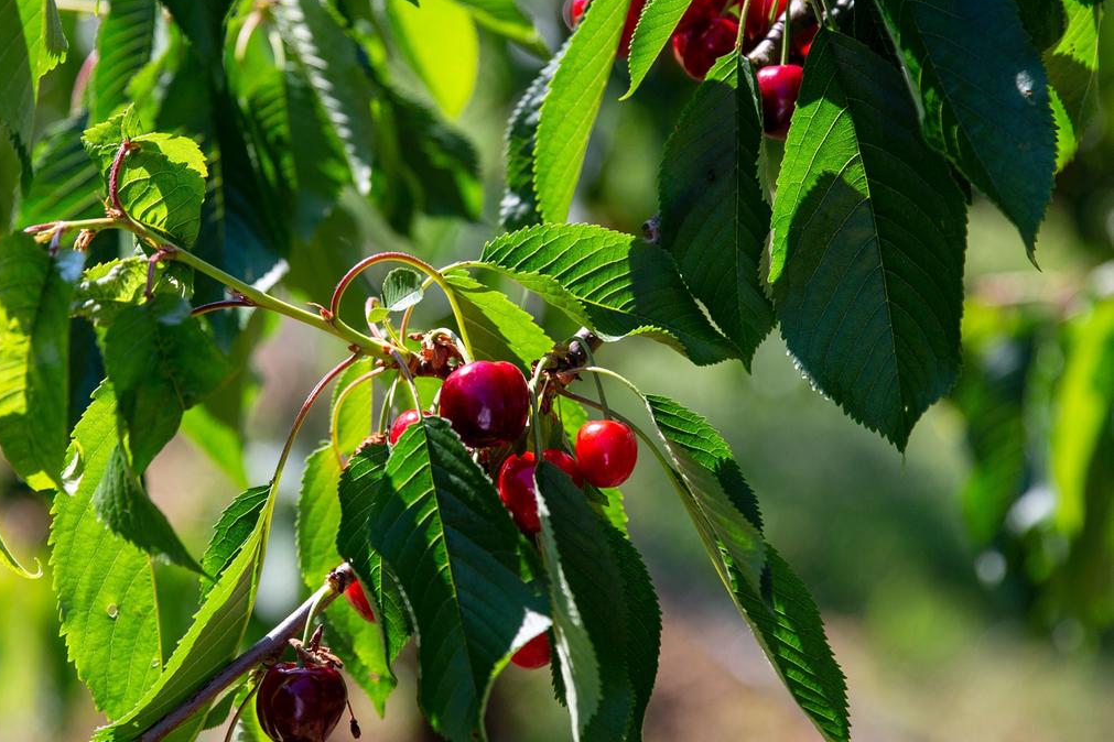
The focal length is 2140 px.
<question>Guess how far the cluster of cherries at (718, 24) is from the lens.</question>
<answer>Roughly 55.2cm from the viewpoint.</answer>
<question>Say the depth of the green foliage at (866, 243).</question>
<answer>Roughly 49.3cm.</answer>
<question>How far apart are the green foliage at (866, 243) and the cluster of cherries at (718, 24) in real space, point to point?</question>
<answer>Looks like 8.6cm.</answer>
